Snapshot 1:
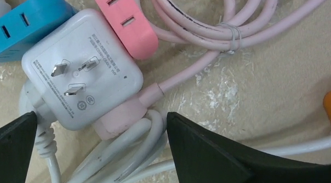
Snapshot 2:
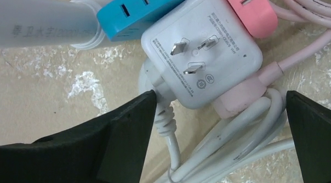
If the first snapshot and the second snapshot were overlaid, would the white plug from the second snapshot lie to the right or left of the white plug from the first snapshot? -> right
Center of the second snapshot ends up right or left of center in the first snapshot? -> left
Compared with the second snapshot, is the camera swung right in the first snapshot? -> yes
